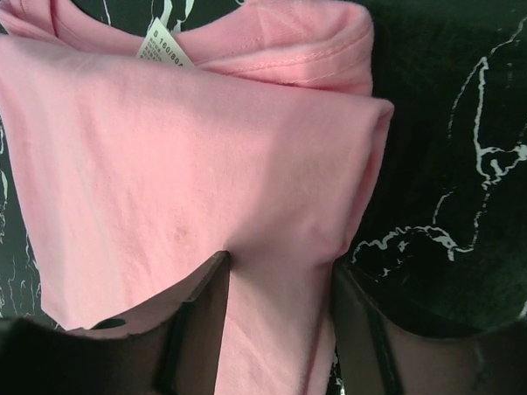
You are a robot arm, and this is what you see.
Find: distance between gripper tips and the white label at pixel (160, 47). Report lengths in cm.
12.0 centimeters.

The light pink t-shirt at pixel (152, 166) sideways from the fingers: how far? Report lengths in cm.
Left: 5.8 centimeters.

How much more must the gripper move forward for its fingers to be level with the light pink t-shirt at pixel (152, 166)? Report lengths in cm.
3.8 centimeters.

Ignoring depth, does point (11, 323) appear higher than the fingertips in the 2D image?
No.

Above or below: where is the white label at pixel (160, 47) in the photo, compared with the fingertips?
Above.

